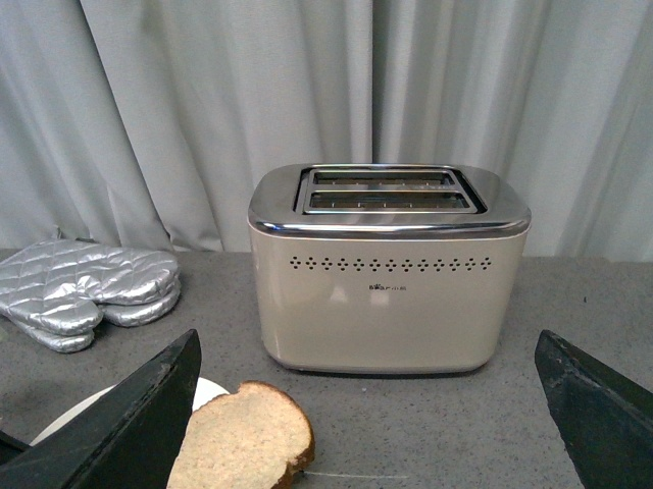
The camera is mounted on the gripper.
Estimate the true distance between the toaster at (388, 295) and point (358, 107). 29.4 centimetres
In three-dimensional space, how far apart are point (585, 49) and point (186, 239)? 59.3 centimetres
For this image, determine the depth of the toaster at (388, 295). 35.5 centimetres
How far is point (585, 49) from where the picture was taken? 49.1 centimetres
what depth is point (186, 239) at 62.2 centimetres
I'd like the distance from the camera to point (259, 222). 34.3 centimetres
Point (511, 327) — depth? 48.5 centimetres
